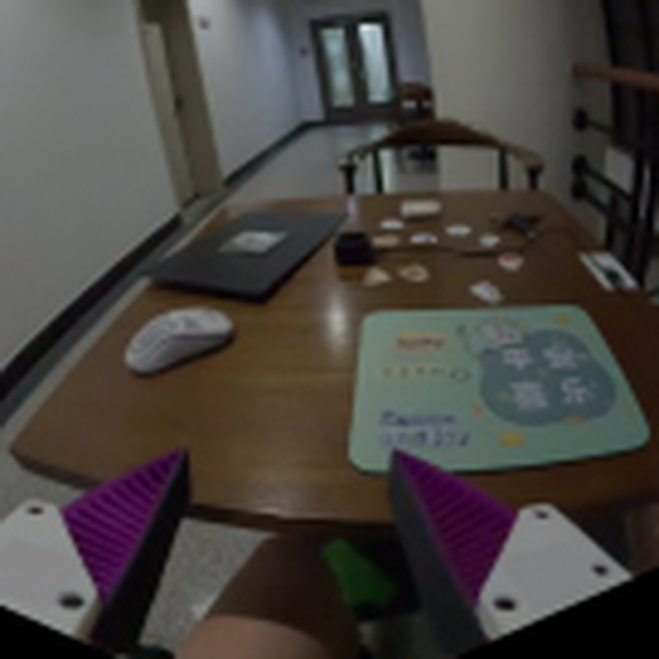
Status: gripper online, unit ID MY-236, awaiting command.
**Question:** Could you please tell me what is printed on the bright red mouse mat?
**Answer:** The mat is actually green, with writing and cartoon-style designs.

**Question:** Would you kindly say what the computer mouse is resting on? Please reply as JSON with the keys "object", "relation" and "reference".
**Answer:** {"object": "computer mouse", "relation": "on", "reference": "wooden table"}

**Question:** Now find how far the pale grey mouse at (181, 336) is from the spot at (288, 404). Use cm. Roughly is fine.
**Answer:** Roughly 14 cm

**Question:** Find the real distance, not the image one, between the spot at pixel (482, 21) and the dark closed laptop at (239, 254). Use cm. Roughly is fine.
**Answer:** Roughly 146 cm

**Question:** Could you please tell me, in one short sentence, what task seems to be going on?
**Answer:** A two-jawed gripper seems to be getting ready to handle items on a table.

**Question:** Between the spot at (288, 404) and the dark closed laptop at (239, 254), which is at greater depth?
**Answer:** The dark closed laptop

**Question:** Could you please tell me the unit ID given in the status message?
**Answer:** MY-236

